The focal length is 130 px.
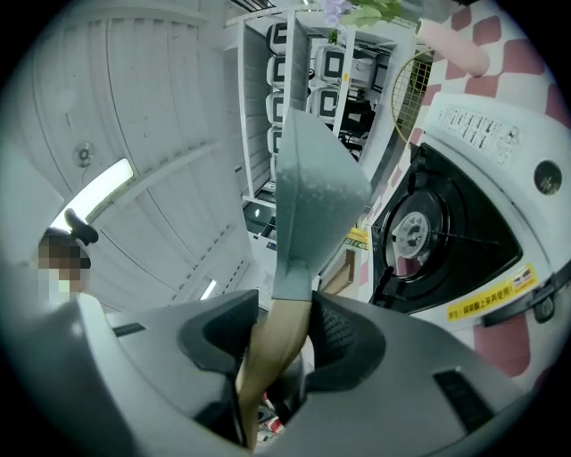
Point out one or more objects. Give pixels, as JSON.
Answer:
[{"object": "white gas stove", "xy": [486, 147]}, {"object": "burner", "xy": [412, 235]}]

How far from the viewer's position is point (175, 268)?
1.868m

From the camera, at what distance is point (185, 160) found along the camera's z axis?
1.386m

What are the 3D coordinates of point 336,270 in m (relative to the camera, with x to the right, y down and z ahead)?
(1.172, 0.973, 2.868)

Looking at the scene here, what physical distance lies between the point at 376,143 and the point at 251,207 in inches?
230.68

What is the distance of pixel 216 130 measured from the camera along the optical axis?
5.743ft

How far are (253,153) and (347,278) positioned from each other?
245.4 cm

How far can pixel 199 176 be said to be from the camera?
6.098ft

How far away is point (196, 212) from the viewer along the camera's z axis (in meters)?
2.064

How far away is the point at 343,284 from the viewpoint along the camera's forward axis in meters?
2.366

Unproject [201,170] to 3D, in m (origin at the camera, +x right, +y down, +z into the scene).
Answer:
(-1.334, -0.923, 1.846)

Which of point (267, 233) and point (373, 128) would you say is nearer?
point (373, 128)

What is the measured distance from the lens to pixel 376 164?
0.913 meters

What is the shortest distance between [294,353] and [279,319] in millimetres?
23

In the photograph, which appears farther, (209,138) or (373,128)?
(209,138)

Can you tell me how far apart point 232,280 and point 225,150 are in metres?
3.717

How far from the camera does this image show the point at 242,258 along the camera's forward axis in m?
4.321

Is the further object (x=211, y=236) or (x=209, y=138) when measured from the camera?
(x=211, y=236)
